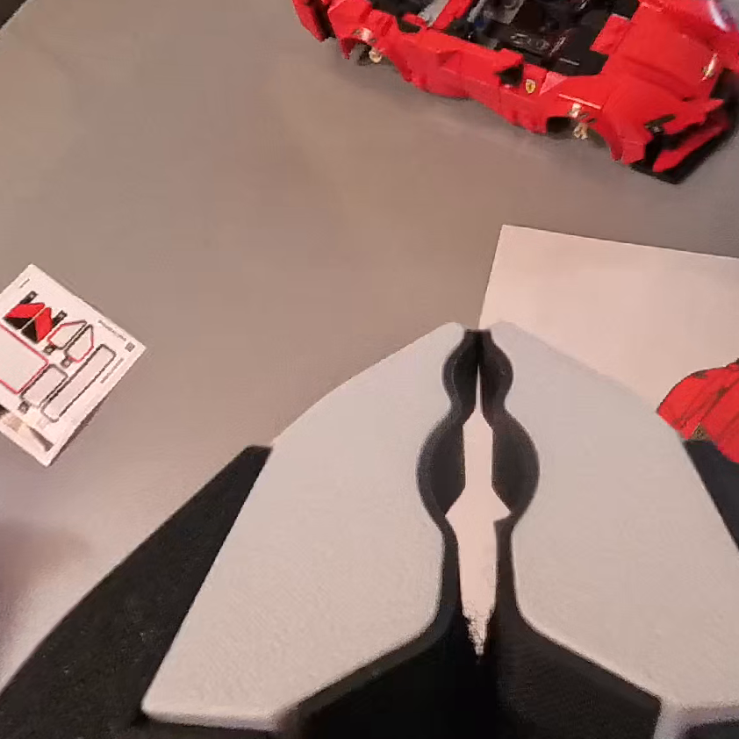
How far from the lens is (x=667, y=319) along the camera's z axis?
0.727ft

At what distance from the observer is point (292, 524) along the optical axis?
8.6 centimetres

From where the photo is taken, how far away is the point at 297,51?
0.993 feet

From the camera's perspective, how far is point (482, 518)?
0.219 m

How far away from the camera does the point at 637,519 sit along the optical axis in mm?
79

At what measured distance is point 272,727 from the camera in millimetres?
65

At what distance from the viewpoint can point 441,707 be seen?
0.251ft

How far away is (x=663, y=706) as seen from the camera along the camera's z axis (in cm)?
6.0

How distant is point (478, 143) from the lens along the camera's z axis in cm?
26.5
